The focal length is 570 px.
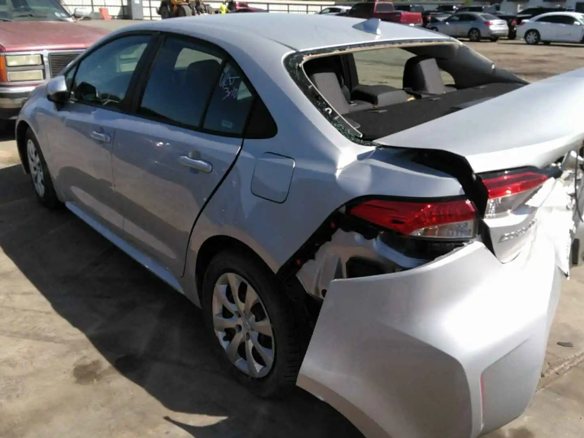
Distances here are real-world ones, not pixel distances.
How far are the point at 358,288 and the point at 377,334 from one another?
0.18 m

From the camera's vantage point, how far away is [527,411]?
2.76 metres

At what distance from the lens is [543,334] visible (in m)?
2.07

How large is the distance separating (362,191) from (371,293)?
370mm

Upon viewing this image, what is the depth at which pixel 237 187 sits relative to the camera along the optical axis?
2.59 m

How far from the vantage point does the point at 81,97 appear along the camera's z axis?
4085mm

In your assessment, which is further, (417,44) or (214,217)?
(417,44)

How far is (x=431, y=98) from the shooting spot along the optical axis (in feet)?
10.5

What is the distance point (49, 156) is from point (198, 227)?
230 centimetres

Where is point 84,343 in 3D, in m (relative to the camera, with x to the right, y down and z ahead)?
(-1.18, 0.71, 3.34)

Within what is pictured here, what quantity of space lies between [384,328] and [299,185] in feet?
2.17

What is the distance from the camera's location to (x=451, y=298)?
6.42 ft

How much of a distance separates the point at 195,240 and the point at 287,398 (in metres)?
0.90

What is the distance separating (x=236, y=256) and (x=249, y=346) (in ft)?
1.54

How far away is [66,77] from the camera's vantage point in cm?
434

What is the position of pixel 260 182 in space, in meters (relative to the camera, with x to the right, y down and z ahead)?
(-0.13, -0.16, 2.49)

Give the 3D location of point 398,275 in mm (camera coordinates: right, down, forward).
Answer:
(375, 196, 1993)

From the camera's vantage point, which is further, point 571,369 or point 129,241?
point 129,241

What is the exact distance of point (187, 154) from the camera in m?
2.91

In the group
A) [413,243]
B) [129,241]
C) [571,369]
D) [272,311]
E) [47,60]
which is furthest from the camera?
[47,60]

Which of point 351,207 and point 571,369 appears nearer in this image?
point 351,207

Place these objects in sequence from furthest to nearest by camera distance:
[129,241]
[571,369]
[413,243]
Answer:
[129,241]
[571,369]
[413,243]

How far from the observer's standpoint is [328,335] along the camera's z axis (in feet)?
7.14
